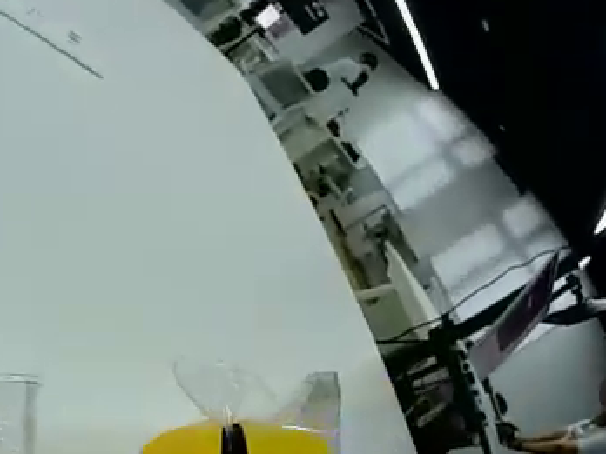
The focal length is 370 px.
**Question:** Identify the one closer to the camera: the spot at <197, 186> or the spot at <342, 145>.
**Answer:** spot at <197, 186>

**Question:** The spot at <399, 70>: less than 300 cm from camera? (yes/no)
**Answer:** no

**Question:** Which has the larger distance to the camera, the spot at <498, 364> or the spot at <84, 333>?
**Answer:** spot at <498, 364>

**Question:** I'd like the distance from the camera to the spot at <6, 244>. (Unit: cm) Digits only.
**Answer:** 11.0

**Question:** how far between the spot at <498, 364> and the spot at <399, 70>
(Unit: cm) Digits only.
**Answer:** 570.6

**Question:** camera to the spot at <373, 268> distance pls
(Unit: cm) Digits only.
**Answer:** 466.9

